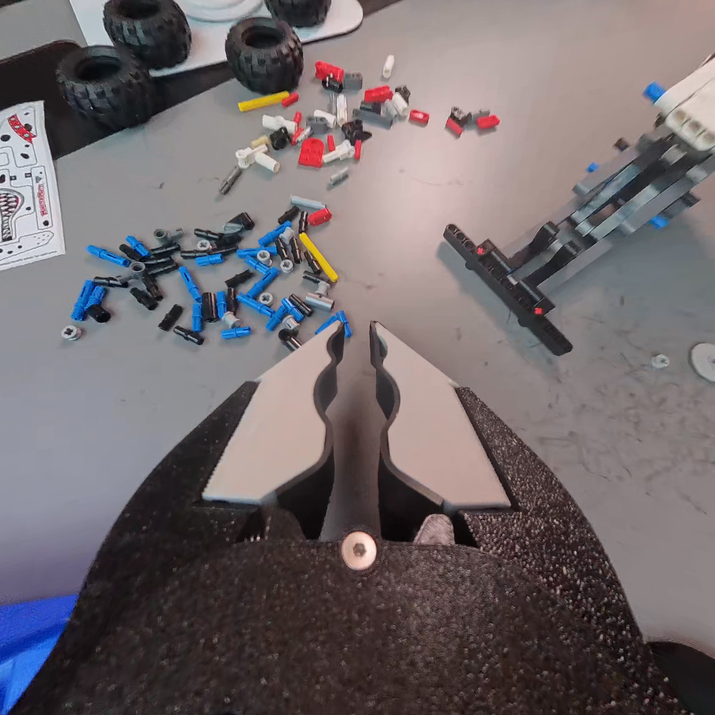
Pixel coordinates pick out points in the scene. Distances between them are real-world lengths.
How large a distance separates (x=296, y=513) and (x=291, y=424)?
0.022 meters

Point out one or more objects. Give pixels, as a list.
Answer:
- chassis (603,216)

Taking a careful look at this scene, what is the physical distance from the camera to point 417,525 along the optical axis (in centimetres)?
7.5

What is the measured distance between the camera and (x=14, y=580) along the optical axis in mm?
129

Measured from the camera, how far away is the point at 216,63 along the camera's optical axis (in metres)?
0.241

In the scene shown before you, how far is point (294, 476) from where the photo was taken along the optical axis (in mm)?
68

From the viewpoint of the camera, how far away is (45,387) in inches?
6.09

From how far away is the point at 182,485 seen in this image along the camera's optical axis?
0.066 metres

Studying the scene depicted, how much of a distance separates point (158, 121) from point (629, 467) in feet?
1.226

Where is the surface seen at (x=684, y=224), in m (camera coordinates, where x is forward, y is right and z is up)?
(0.216, 0.235, 0.096)

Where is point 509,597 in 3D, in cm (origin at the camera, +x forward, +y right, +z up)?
(4.6, 2.3, -3.7)

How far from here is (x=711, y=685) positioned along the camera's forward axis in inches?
4.67

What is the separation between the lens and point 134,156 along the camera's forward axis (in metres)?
0.206

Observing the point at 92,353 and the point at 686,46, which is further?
the point at 686,46

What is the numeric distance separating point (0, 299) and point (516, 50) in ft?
1.425

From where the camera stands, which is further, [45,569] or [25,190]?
[25,190]
